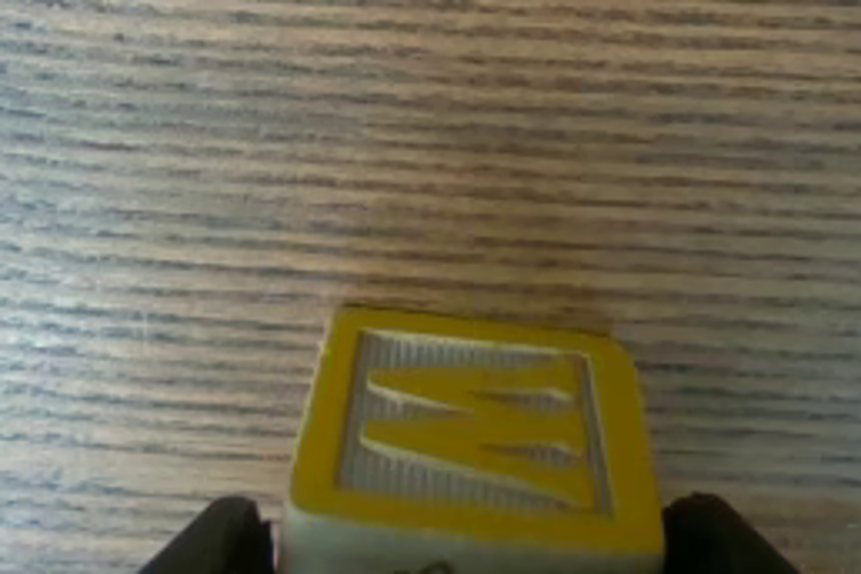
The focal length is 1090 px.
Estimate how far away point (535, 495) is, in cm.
8.8
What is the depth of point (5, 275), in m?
0.107
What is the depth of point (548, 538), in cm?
8.4
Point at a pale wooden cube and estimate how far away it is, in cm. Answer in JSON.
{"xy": [468, 538], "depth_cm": 8.4}
